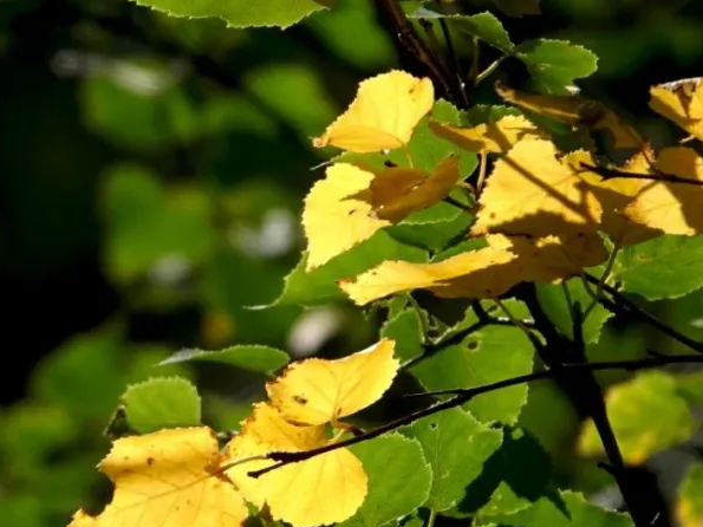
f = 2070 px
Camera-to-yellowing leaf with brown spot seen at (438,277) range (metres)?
It's 0.649 m away.
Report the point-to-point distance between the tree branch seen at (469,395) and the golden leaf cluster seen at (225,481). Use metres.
Close to 0.088 m.
